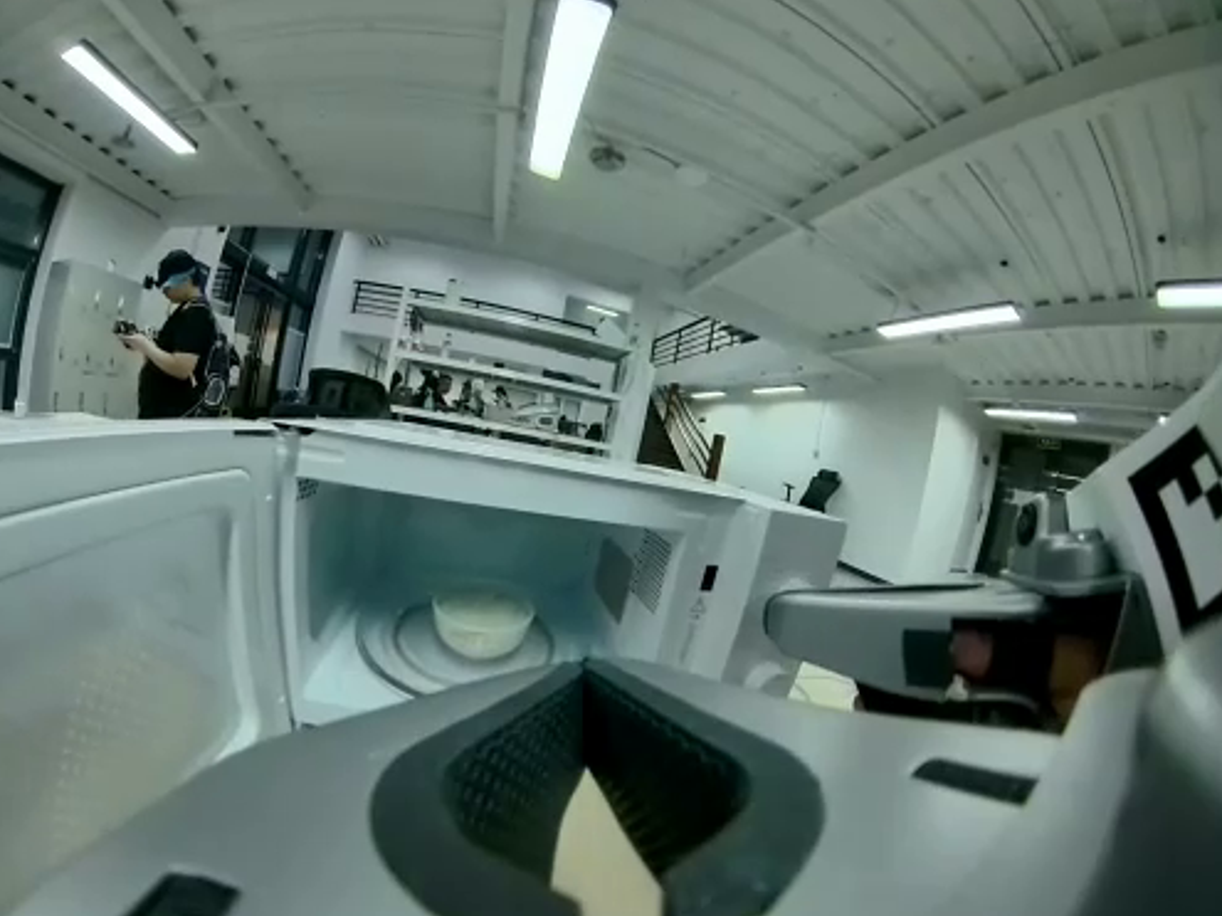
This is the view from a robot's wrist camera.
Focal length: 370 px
> For my lab report, what is the width of the bowl?
a. 3.5 inches b. 0.9 inches c. 1.7 inches
a
